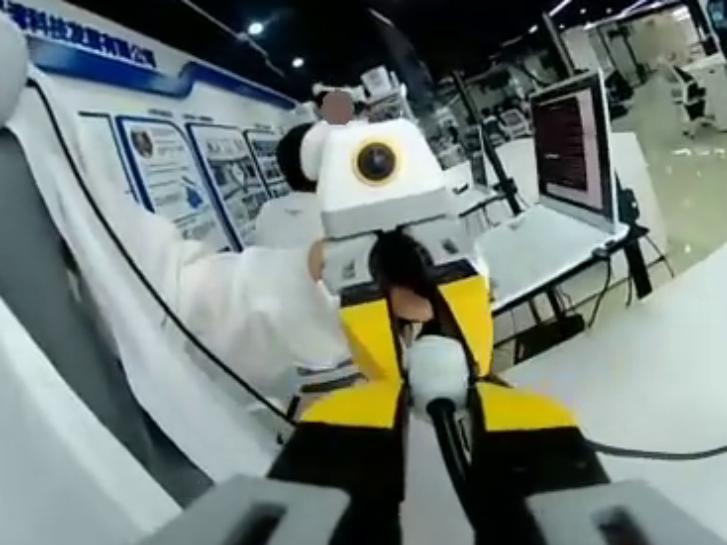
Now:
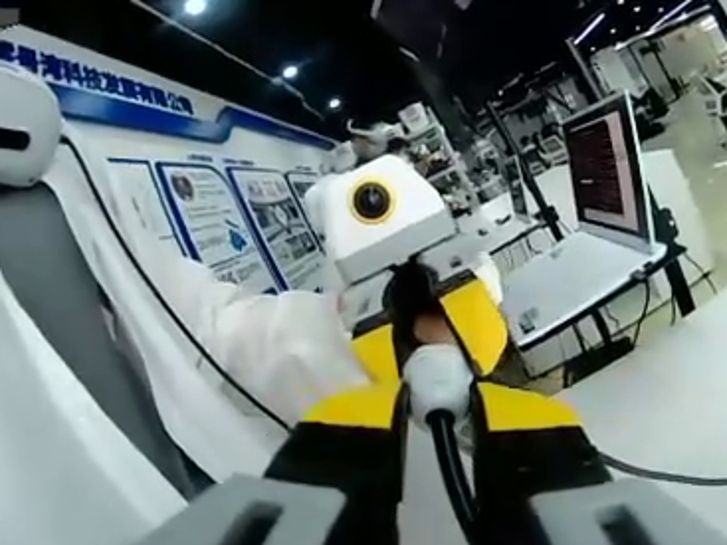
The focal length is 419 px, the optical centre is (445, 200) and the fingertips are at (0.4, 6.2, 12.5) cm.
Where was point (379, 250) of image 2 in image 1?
[369, 213]
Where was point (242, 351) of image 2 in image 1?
[207, 310]
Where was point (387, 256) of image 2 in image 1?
[376, 220]
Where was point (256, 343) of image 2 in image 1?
[221, 302]
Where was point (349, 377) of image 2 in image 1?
[320, 339]
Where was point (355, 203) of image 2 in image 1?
[358, 162]
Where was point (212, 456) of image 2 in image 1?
[177, 421]
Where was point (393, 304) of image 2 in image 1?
[381, 274]
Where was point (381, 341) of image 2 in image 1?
[375, 318]
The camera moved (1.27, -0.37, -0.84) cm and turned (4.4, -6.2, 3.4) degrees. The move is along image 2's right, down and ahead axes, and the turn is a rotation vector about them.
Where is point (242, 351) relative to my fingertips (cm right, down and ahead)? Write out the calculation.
Match in image 1: (207, 310)
Lens distortion: too large to triangulate
Depth by eye ≈ 31.3 cm
Right of the camera ≈ -17.4 cm
Down from the camera ≈ 13.0 cm
From the fingertips = (right, down, depth) - fingertips = (-17.4, 13.0, 31.3) - (0.4, 6.2, 12.5) = (-17.8, 6.8, 18.8) cm
Would closing now pinch that exact spot? no
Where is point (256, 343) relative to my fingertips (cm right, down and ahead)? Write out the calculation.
Match in image 1: (221, 302)
Lens distortion: too large to triangulate
Depth by eye ≈ 31.7 cm
Right of the camera ≈ -16.2 cm
Down from the camera ≈ 12.2 cm
From the fingertips = (right, down, depth) - fingertips = (-16.2, 12.2, 31.7) - (0.4, 6.2, 12.5) = (-16.6, 6.0, 19.2) cm
Would closing now pinch that exact spot? no
